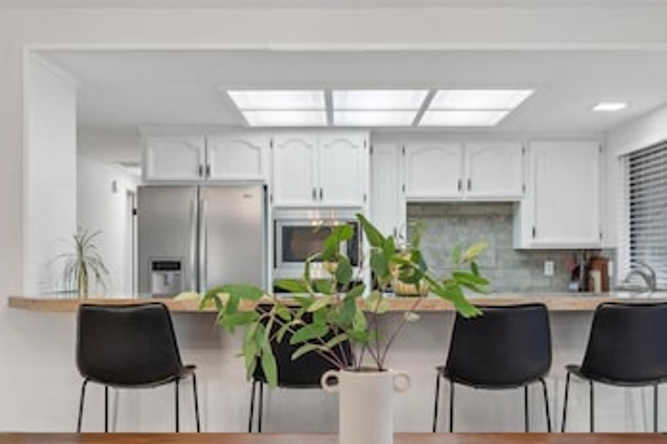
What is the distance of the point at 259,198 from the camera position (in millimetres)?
4920

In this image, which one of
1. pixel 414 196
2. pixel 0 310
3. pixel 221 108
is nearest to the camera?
pixel 0 310

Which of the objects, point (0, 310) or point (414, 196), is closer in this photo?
point (0, 310)

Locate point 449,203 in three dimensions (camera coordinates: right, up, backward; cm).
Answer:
(94, 14, -557)

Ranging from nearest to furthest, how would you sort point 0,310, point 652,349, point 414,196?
point 652,349 < point 0,310 < point 414,196

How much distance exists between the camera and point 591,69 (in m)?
3.60

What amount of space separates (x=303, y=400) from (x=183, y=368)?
2.16ft

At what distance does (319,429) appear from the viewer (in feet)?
10.4

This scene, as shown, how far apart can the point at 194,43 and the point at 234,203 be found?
1.73m

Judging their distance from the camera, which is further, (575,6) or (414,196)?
(414,196)

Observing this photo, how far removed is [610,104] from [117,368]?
3368 mm

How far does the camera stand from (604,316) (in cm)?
264

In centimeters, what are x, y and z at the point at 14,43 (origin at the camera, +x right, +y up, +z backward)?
(-148, 83, -328)

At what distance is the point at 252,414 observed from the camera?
2806mm

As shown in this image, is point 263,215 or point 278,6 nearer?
point 278,6

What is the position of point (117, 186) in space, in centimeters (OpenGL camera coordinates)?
(-206, 33, -667)

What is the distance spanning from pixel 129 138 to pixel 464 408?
142 inches

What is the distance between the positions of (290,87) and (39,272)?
1664mm

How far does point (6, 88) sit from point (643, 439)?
9.92 feet

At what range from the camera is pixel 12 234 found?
128 inches

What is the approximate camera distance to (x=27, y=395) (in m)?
3.21

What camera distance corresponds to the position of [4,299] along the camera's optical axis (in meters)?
3.22

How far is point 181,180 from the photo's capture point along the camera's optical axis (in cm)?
509
